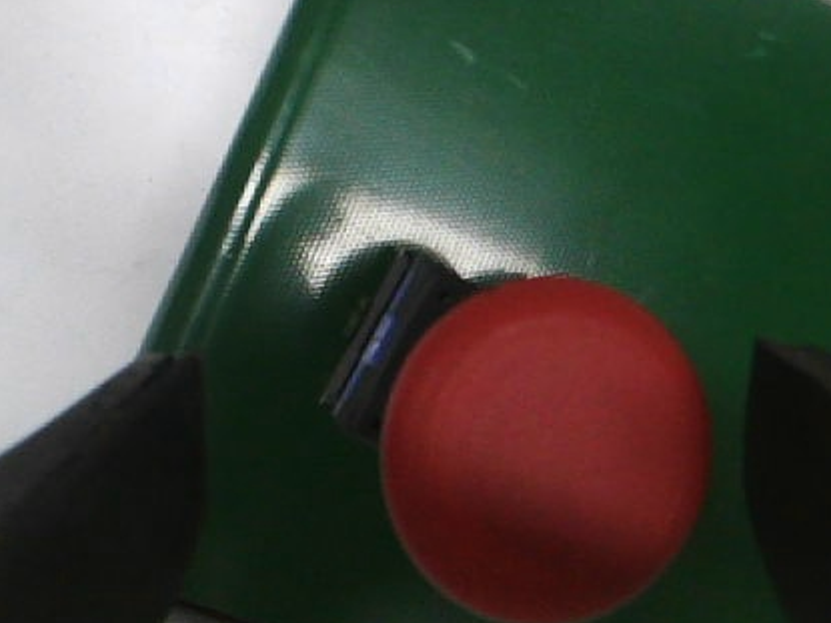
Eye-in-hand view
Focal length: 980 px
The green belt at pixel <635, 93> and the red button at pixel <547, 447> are 9 centimeters apart.
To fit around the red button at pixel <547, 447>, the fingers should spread 4 centimeters.
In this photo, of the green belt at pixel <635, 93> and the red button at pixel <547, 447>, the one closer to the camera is the red button.
